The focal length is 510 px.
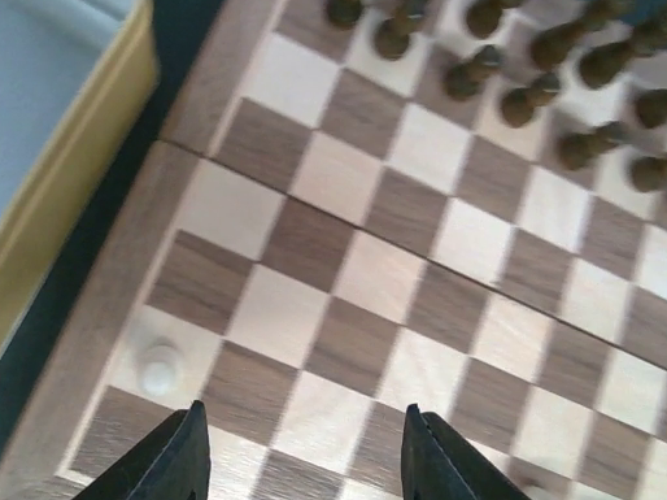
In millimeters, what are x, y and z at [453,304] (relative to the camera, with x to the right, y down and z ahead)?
(47, 22, 204)

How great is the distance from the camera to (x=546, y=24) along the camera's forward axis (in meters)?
0.234

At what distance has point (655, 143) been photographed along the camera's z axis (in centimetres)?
24.1

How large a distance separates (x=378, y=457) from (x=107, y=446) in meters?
0.097

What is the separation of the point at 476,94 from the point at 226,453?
0.175 meters

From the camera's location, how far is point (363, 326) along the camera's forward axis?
0.636ft

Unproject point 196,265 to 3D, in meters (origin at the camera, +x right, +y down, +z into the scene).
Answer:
(-0.049, 0.006, 0.181)

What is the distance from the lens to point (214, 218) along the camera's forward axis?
184 millimetres

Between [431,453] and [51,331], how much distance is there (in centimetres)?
16.8

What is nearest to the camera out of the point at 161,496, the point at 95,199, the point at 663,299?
the point at 161,496

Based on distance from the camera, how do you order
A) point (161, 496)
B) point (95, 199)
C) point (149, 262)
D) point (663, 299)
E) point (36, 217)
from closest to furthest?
point (161, 496)
point (36, 217)
point (149, 262)
point (95, 199)
point (663, 299)

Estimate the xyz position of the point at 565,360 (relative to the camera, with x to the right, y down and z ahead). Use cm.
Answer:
(9.5, 4.6, 21.4)

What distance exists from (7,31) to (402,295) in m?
0.188

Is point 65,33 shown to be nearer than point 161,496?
No

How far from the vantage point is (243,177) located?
0.189 metres

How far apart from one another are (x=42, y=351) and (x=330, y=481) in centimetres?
11.9

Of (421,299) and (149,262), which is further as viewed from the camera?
(421,299)

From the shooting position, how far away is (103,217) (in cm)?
19.8

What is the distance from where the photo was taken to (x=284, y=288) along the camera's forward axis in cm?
18.8

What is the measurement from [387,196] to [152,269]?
9.3cm

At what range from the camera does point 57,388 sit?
0.164 m

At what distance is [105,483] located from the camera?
6.1 centimetres
